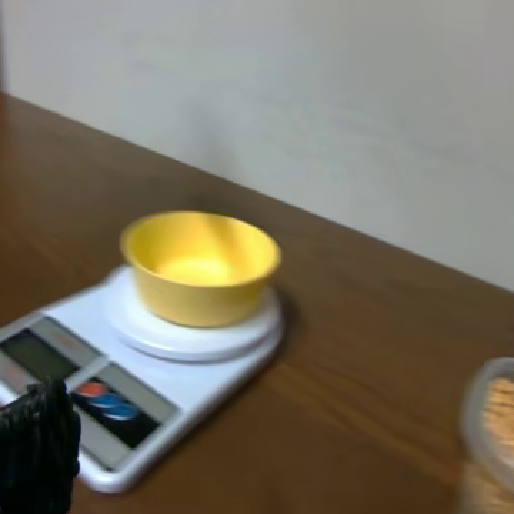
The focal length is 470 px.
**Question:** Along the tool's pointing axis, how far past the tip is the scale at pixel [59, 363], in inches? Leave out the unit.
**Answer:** 7.2

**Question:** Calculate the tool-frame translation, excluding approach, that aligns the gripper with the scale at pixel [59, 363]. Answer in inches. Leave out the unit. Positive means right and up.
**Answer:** [-6.4, -5.0]

